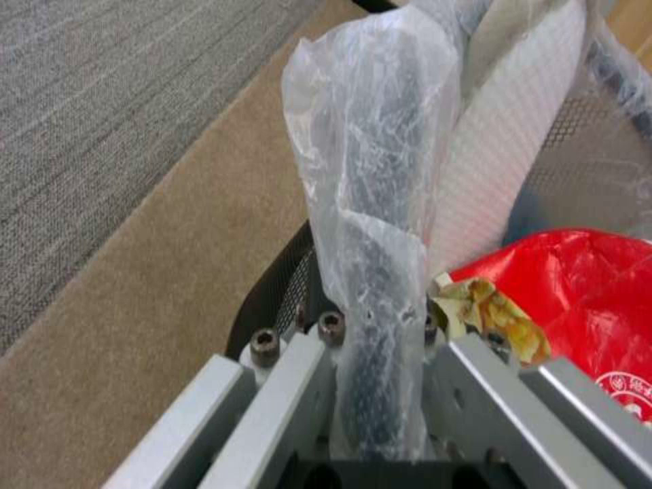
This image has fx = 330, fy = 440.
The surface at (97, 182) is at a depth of 17.1 inches.
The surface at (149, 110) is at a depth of 20.5 inches.
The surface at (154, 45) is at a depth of 23.4 inches.
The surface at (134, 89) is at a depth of 20.9 inches.
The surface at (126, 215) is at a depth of 16.8 inches.
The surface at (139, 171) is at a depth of 18.3 inches.
